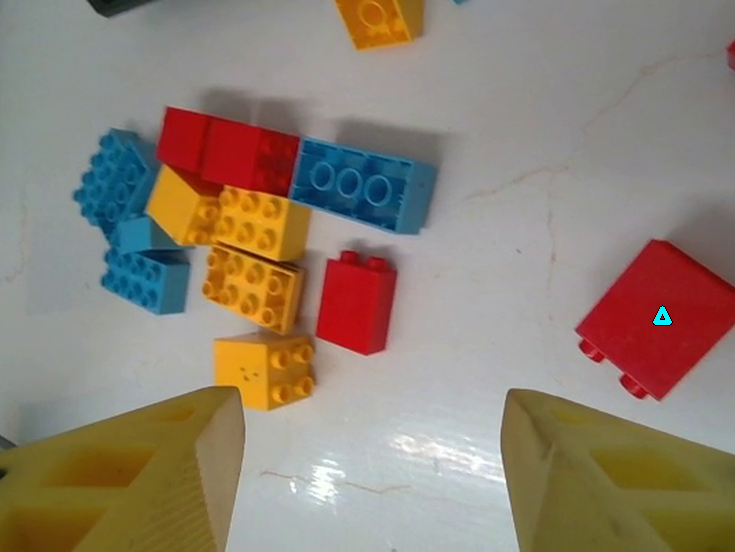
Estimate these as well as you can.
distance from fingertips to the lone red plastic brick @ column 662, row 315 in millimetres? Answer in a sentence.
The lone red plastic brick @ column 662, row 315 lies roughly 110 mm from the fingertips.
